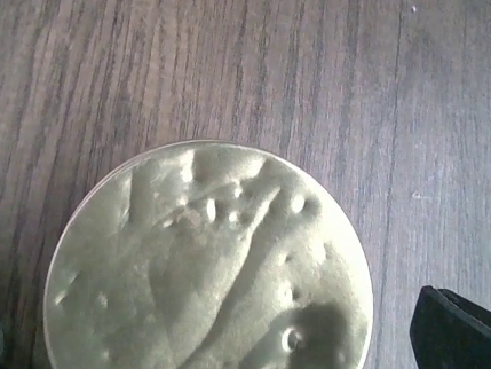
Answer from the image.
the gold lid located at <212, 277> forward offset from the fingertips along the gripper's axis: 0.015 metres
